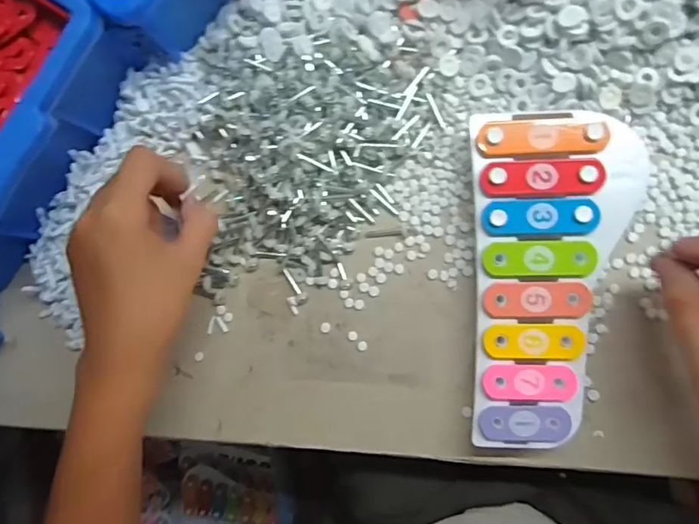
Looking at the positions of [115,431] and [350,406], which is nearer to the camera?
[115,431]

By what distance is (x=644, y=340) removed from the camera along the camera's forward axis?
368 mm

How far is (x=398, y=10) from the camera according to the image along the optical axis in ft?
1.281

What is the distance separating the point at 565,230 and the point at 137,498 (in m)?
0.345

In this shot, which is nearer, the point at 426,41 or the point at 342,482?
the point at 426,41

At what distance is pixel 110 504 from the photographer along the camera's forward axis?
32.8 cm

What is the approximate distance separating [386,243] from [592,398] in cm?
18.7

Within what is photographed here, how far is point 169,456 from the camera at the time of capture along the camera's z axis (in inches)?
40.22

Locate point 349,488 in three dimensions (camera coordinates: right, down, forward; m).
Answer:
(0.000, 0.200, 0.453)

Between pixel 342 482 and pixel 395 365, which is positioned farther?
pixel 342 482

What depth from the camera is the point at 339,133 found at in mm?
374

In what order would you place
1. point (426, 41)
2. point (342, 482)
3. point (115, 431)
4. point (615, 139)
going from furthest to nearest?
point (342, 482), point (426, 41), point (615, 139), point (115, 431)

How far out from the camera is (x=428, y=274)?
1.279ft

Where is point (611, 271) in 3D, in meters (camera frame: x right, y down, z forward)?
(0.188, 0.007, 0.376)

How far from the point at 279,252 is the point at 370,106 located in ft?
0.420

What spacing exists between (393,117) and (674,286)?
21.1 cm

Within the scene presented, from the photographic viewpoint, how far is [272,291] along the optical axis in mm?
406

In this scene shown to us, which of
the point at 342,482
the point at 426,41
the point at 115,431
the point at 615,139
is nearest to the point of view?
the point at 115,431

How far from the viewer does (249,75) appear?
0.392m

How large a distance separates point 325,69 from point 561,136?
0.173 meters

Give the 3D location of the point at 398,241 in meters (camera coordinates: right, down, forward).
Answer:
(0.037, -0.015, 0.395)

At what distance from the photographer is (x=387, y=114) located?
0.387 meters

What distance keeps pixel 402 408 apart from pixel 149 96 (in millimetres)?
307
